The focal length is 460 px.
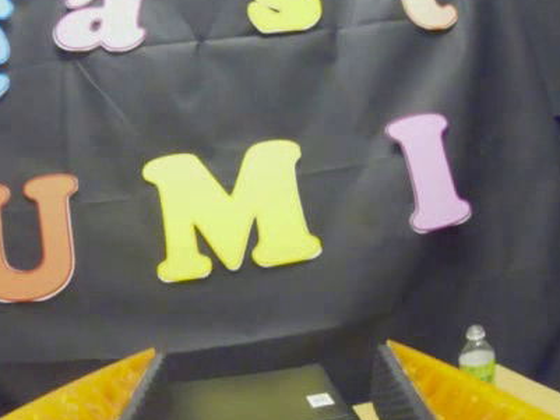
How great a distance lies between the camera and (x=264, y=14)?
110.5cm

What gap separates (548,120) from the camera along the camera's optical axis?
1.08 metres

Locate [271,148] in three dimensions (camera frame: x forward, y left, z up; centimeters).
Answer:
(102.2, 1.9, 15.8)

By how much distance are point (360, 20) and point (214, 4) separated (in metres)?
0.40

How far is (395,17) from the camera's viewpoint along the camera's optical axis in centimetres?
114.1

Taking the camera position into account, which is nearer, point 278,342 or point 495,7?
point 278,342

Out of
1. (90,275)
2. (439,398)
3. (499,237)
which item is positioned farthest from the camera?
(499,237)

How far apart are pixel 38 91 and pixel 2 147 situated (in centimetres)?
18.0

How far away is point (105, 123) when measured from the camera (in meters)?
0.97

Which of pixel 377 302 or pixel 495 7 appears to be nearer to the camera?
pixel 377 302

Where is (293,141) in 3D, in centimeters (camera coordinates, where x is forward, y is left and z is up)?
(103.5, -3.2, 17.9)

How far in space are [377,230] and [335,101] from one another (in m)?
0.37

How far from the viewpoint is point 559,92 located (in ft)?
3.48

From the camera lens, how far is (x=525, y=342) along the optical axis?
972mm

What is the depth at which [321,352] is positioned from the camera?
35.47 inches

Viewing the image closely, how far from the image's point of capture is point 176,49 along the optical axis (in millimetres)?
1041

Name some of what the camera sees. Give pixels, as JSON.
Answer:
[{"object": "small clear plastic bottle", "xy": [476, 355]}]

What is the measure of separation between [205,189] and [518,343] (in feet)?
2.83
